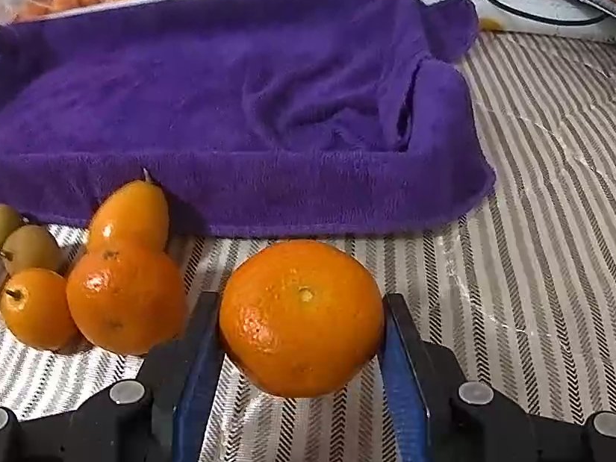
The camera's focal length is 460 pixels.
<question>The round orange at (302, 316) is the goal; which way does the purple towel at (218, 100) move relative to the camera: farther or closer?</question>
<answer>closer</answer>
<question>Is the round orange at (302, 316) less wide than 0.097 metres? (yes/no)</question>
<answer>yes</answer>
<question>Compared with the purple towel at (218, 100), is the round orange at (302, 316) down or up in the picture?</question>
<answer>down</answer>
